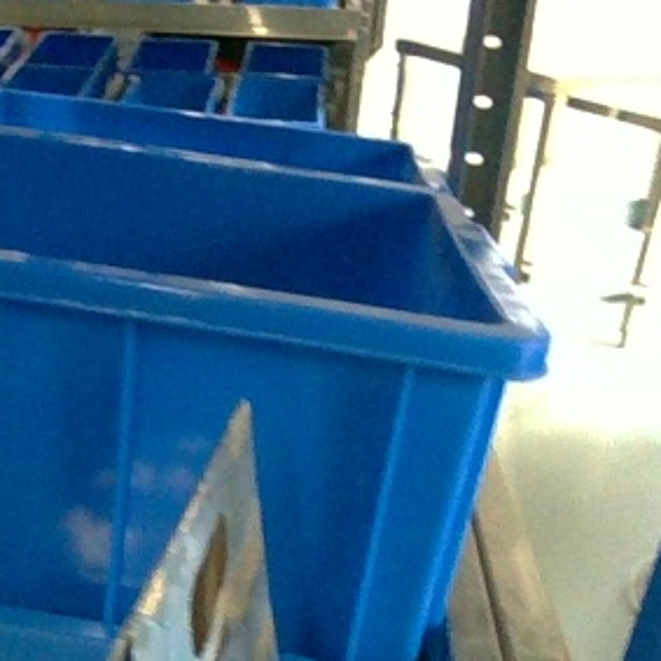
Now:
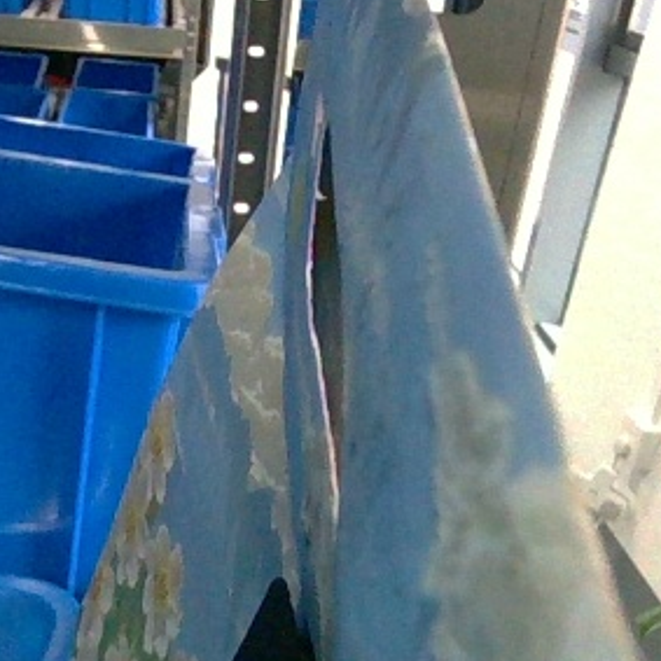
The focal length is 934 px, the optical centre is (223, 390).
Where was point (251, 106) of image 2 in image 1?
[483, 101]
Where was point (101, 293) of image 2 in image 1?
[411, 351]
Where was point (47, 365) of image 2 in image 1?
[339, 426]
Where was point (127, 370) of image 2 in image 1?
[429, 434]
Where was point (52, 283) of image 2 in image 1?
[352, 338]
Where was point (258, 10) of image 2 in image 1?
out of view
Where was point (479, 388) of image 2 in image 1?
out of view
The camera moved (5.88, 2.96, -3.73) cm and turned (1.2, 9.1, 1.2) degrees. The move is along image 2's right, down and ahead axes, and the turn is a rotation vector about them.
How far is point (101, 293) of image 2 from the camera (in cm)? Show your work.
Same point in image 1: (411, 351)
Lens distortion: small
With the camera's turn undone = (411, 351) rotated by (-1.2, -9.1, -1.2) degrees = (259, 369)
Shift in x = 259 - 101 = 158 px
Pixels from centre = 259 - 223 = 36 px
Depth = (focal length × move right - pixels from centre × move ahead) / shift = (934 × 5.88 - 36 × (-3.73)) / 158 = (5491.92 - (-134.28)) / 158 = 5626.2 / 158 = 35.6 cm
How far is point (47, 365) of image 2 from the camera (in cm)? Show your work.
Same point in image 1: (339, 426)
Lens distortion: small
With the camera's turn undone = (339, 426) rotated by (-1.2, -9.1, -1.2) degrees = (191, 444)
Shift in x = 191 - 47 = 144 px
Pixels from centre = 191 - 223 = -32 px
Depth = (focal length × move right - pixels from centre × move ahead) / shift = (934 × 5.88 - (-32) × (-3.73)) / 144 = (5491.92 - 119.36) / 144 = 5372.56 / 144 = 37.3 cm
